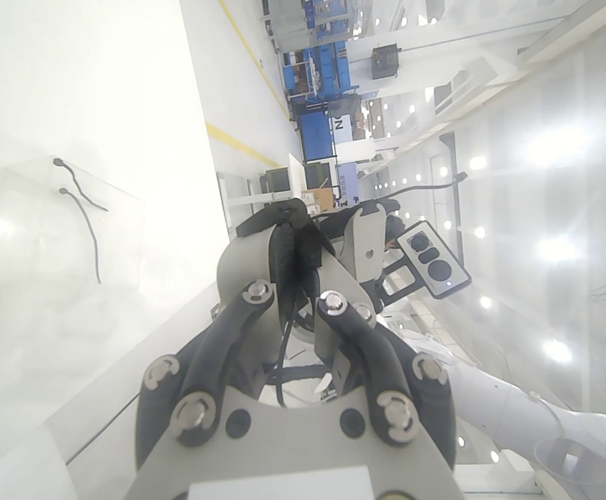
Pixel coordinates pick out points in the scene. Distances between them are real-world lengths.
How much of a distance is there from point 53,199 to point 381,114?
23.978 ft

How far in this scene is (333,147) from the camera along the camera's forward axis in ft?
19.582

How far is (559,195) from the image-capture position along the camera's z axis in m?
3.978

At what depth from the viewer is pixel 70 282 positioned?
0.802ft

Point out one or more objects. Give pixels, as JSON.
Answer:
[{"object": "black strand", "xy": [288, 330]}]

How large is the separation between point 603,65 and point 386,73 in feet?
9.675

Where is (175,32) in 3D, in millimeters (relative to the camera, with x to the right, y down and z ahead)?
(-223, -381, 439)

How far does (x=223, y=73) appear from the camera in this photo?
2.349m

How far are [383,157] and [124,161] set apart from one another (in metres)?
7.024

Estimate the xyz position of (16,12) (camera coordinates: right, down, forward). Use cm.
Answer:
(-24.0, -20.0, 20.9)

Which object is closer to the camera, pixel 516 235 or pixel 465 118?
pixel 516 235

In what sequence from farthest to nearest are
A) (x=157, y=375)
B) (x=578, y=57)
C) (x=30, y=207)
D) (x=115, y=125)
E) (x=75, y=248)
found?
1. (x=578, y=57)
2. (x=115, y=125)
3. (x=75, y=248)
4. (x=30, y=207)
5. (x=157, y=375)

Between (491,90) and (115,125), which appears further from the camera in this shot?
(491,90)

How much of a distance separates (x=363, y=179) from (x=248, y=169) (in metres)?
4.357

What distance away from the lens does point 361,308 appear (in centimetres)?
9.8

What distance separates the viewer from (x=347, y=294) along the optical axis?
4.16 inches

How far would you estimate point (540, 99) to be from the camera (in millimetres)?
4109

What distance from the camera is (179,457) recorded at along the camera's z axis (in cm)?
5.9
